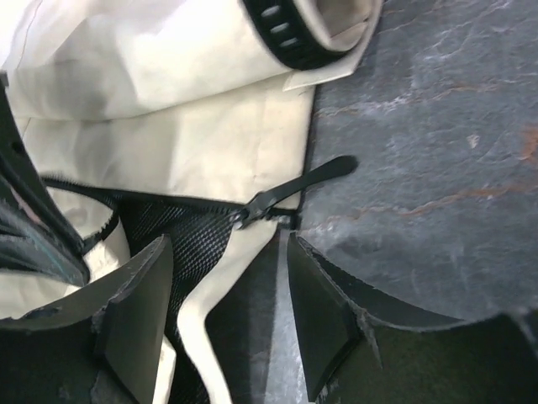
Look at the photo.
Query: The black strap at pixel (293, 45) left of the gripper? Answer in JSON.
Result: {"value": false}
Query: left or right of the jaws: the zipper slider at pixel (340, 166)
Answer in JSON.
Result: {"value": "right"}
Query: Along the line the hand is pointing, how far ahead of the fingertips does the black strap at pixel (293, 45) lie? Use inches. Answer in JSON.
Result: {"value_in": 1.7}
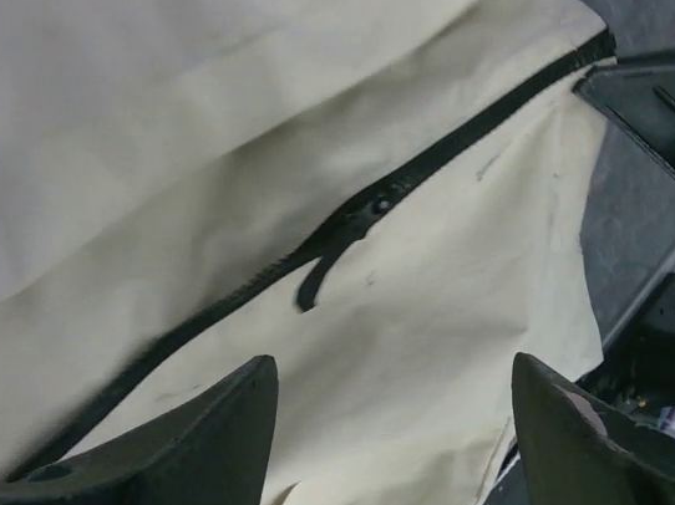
Query: The dark zipper at pixel (341, 231) left of the gripper? Answer in JSON.
Result: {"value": true}
Query: Along the line the hand is pointing, how far ahead of the fingertips does the dark zipper at pixel (341, 231) lie? Use inches. Answer in JSON.
Result: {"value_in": 3.1}
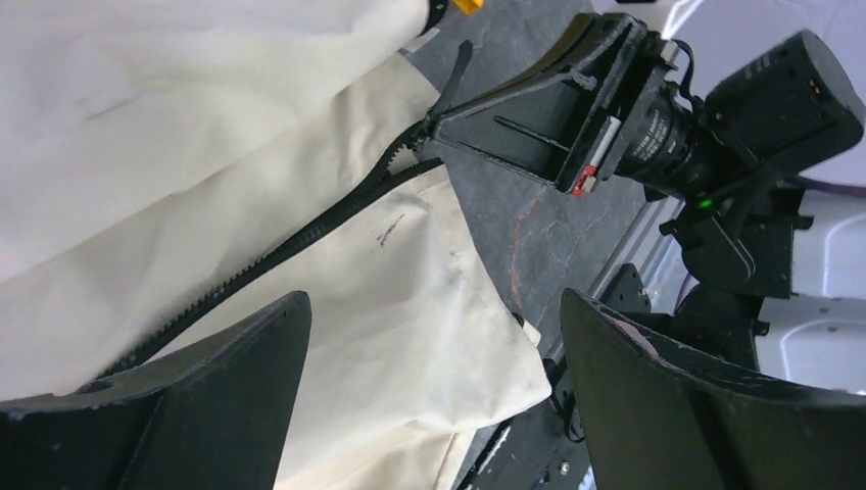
Query: The zipper teeth at pixel (380, 183) left of the gripper? Answer in JSON.
Result: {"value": true}
Query: Along the line the hand is pointing, how far ahead of the fingertips does the zipper teeth at pixel (380, 183) lie? Use inches. Answer in JSON.
Result: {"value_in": 5.7}
